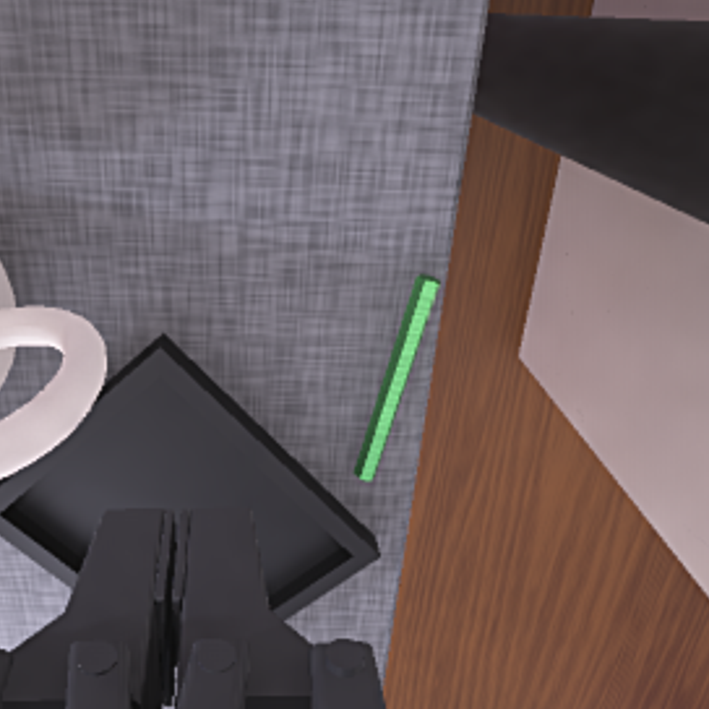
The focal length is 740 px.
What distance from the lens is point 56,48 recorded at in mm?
184

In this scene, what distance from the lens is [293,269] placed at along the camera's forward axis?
217mm

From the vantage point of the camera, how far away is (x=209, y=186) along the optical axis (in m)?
0.20

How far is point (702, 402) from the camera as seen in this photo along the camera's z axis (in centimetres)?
58.9

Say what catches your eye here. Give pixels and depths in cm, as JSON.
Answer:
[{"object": "tray", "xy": [178, 462], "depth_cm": 23.6}]

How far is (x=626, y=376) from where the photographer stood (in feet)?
2.28

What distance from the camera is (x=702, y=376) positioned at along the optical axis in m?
0.59

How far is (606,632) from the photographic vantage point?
3.823 feet

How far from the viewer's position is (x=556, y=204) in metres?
0.85

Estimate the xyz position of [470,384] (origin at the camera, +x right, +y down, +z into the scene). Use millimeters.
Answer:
(140, 38, 950)
